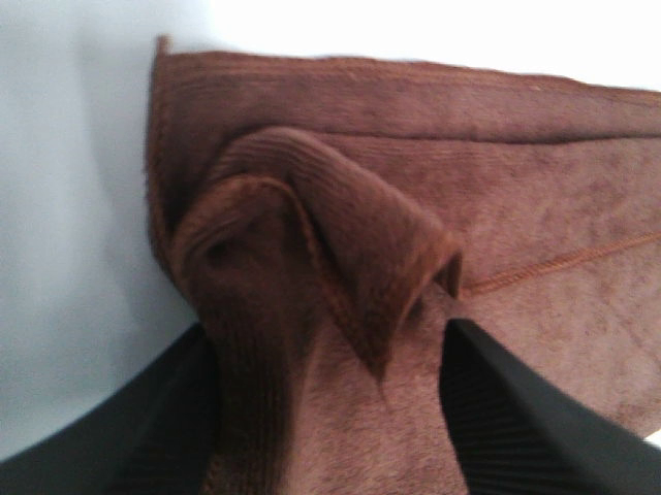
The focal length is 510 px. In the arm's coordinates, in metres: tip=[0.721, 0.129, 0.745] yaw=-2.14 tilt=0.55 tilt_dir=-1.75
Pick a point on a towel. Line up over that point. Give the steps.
Towel: pixel (341, 249)
Spot straight below the gripper: (314, 348)
Offset right in the picture ≈ 0.002 m
Offset up in the picture ≈ 0.027 m
Picture right, in the arm's axes = (cos(yaw), sin(yaw)) = (cos(-2.14), sin(-2.14)) = (-0.539, -0.842)
Picture up, in the arm's axes = (-sin(yaw), cos(yaw)) = (0.842, -0.539)
Move = offset right * picture right + offset up * picture up = 0.002 * (-0.539, -0.842) + 0.027 * (0.842, -0.539) = (0.022, -0.016) m
Target = tip + move = (0.721, 0.129) + (0.022, -0.016) = (0.743, 0.113) m
Length of the move = sqrt(0.022^2 + (-0.016)^2) = 0.027 m
Already lined up (within 0.02 m)? 0.027 >= 0.02, so no
